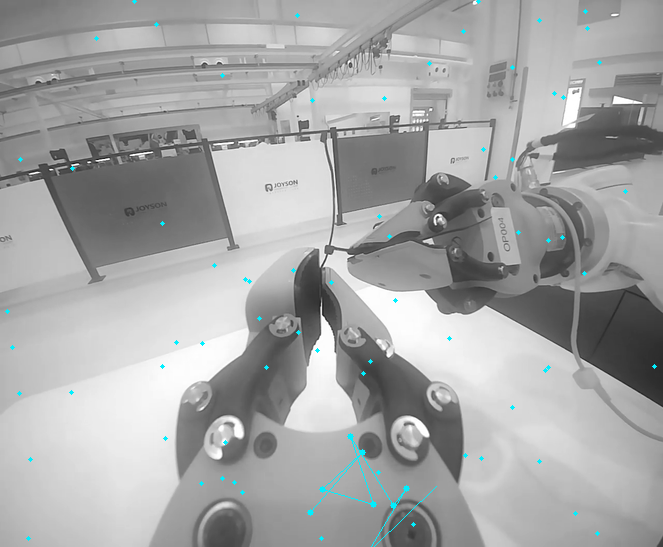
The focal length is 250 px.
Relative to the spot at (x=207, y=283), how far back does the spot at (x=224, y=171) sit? 1.2 ft.
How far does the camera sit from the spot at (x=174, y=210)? 8.9 ft.
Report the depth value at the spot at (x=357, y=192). 11.6 ft.
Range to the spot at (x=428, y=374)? 1.4 ft.
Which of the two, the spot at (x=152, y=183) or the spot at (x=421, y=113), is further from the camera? The spot at (x=421, y=113).
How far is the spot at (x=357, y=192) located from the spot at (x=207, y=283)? 7.7 ft.
